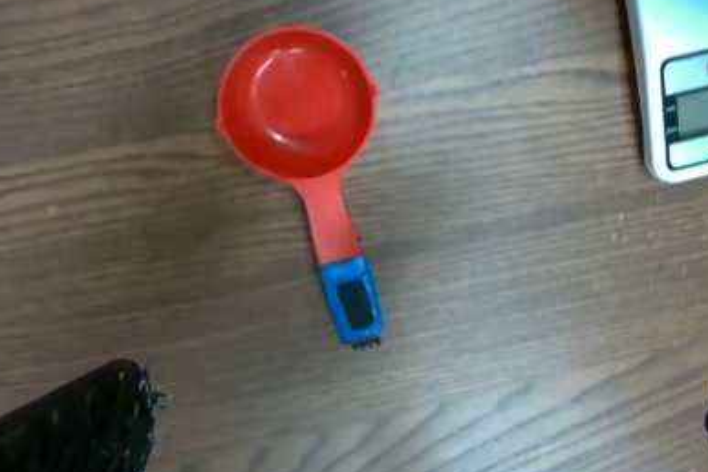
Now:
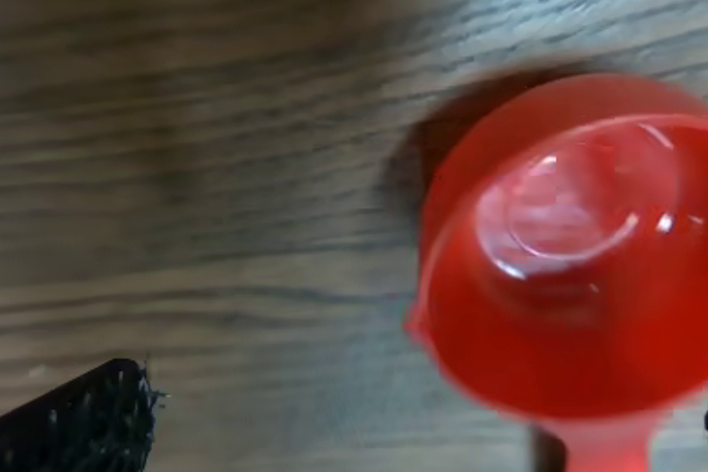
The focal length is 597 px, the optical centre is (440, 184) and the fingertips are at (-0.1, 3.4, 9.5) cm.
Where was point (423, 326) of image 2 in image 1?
[224, 122]
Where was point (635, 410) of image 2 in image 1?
[333, 168]
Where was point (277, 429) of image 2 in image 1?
[177, 239]
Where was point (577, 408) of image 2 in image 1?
[307, 173]
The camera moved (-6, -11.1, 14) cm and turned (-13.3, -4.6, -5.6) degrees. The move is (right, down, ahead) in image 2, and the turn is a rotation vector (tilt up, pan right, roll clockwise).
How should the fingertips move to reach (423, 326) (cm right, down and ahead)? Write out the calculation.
Same point in image 1: (224, 122)
Lens distortion: small
Corrected for the turn = (224, 122) rotated by (13.3, 4.6, 5.6) degrees = (281, -40)
Parallax in y = -40 - 326 = -366 px
Pixels from centre = -40 - 184 = -224 px
Depth = (focal length * move down - pixels from centre * move ahead) / parallax = (597 * (-11.1) - (-224) * 14) / (-366) = (-6626.7 - (-3136)) / (-366) = -3490.7 / (-366) = 9.5 cm
Right of the camera = (x - centre x) * depth / focal length = (423 - 440) * 9.5 / 597 = -0.3 cm
Down from the camera = (y - centre y) * depth / focal length = (326 - 184) * 9.5 / 597 = 2.3 cm
Offset = (right, down, depth) - fingertips = (-0.3, 2.3, 9.5) - (-0.1, 3.4, 9.5) = (-0.2, -1.1, 0.0) cm
Between the fingers? yes
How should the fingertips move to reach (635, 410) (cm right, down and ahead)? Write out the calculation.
Same point in image 1: (333, 168)
Lens distortion: small
Corrected for the turn = (333, 168) rotated by (13.3, 4.6, 5.6) degrees = (388, 19)
Parallax in y = 19 - 410 = -391 px
Pixels from centre = 19 - 184 = -165 px
Depth = (focal length * move down - pixels from centre * move ahead) / parallax = (597 * (-11.1) - (-165) * 14) / (-391) = (-6626.7 - (-2310)) / (-391) = -4316.7 / (-391) = 11.0 cm
Right of the camera = (x - centre x) * depth / focal length = (635 - 440) * 11.0 / 597 = 3.6 cm
Down from the camera = (y - centre y) * depth / focal length = (410 - 184) * 11.0 / 597 = 4.2 cm
Offset = (right, down, depth) - fingertips = (3.6, 4.2, 11.0) - (-0.1, 3.4, 9.5) = (3.7, 0.8, 1.5) cm
Between the fingers? maybe
